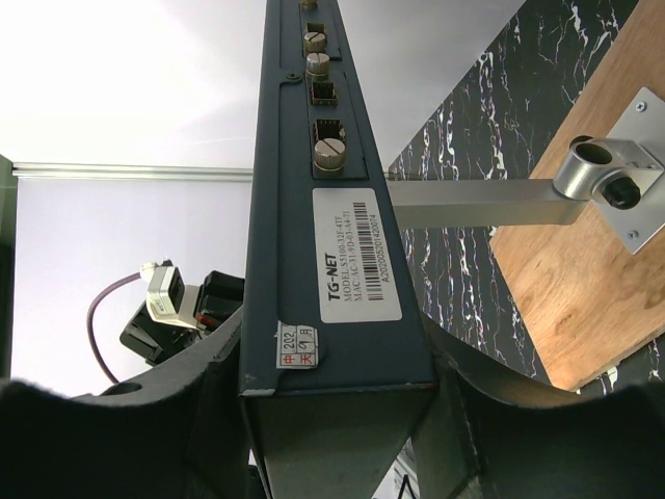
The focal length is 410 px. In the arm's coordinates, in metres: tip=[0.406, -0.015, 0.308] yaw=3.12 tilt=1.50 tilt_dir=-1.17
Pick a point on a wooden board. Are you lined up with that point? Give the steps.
Wooden board: at (582, 292)
Where the gripper would land if it went straight down: right of the image
Gap right in the image: about -0.202 m
Gap up in the image: about 0.049 m
Image right, in the arm's axes = (cos(yaw), sin(yaw)) = (cos(3.12), sin(3.12)) = (-1.000, 0.022)
Image up, in the arm's axes = (-sin(yaw), cos(yaw)) = (-0.022, -1.000)
Move = gap right * image right + gap up * image up = -0.202 * (-1.000, 0.022) + 0.049 * (-0.022, -1.000) = (0.201, -0.053) m
Target = tip + move = (0.406, -0.015) + (0.201, -0.053) = (0.607, -0.068) m
Length of the move = sqrt(0.201^2 + (-0.053)^2) = 0.208 m
Lined up (within 0.02 m)? 0.208 >= 0.02, so no
